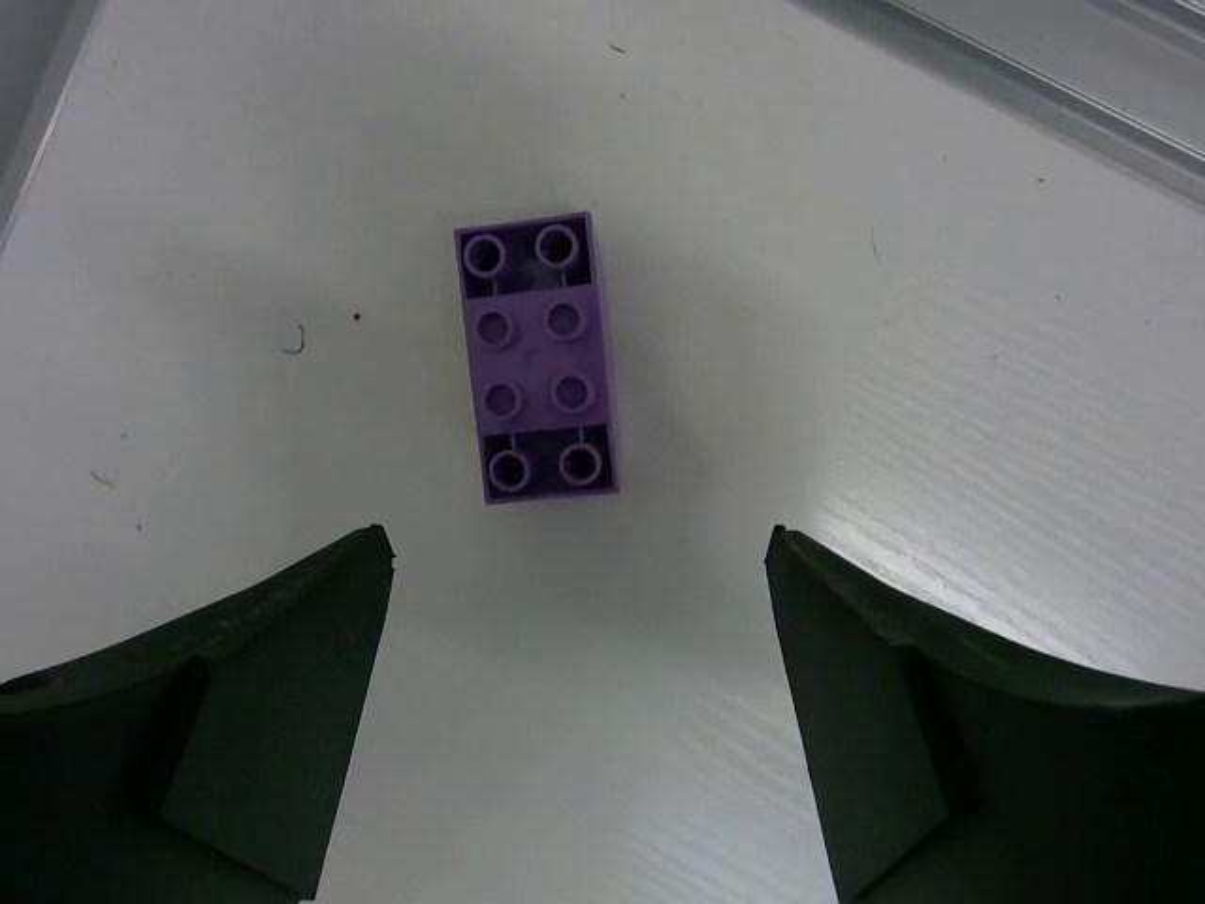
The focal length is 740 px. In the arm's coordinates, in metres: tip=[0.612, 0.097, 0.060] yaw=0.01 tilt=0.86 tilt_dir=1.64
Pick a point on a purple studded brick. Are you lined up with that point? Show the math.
Purple studded brick: at (530, 274)
Where the gripper would land if lowered straight down: (593, 524)
Gap right in the image ≈ -0.012 m
Gap up in the image ≈ 0.059 m
Image right, in the arm's axes = (cos(yaw), sin(yaw)) = (cos(0.01), sin(0.01)) = (1.000, 0.010)
Image up, in the arm's axes = (-sin(yaw), cos(yaw)) = (-0.010, 1.000)
Move = gap right · image right + gap up · image up = -0.012 · (1.000, 0.010) + 0.059 · (-0.010, 1.000) = (-0.013, 0.059) m
Goal = tip + move = (0.612, 0.097) + (-0.013, 0.059) = (0.599, 0.156) m
Distance to move = √((-0.013)² + 0.059²) = 0.060 m
Lined up (within 0.02 m)? 0.060 ≥ 0.02, so no
